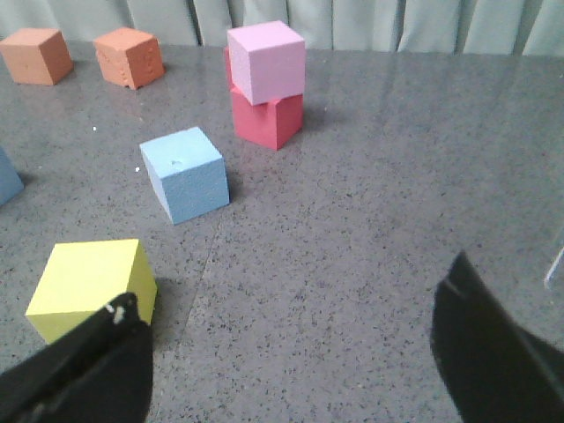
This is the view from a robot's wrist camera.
[INFO] depth of pixel (432, 392) (cm): 29.4
[INFO] pixel (26, 211) distance to camera (cm): 43.0
[INFO] distance to pixel (308, 43) minus distance to pixel (371, 256) (cm): 32.1
[INFO] pixel (190, 30) to pixel (26, 211) dist (cm): 41.5
[INFO] pixel (548, 230) z distance from camera (cm): 40.1
[INFO] proximity winner pixel (87, 208) vs pixel (190, 30): pixel (87, 208)
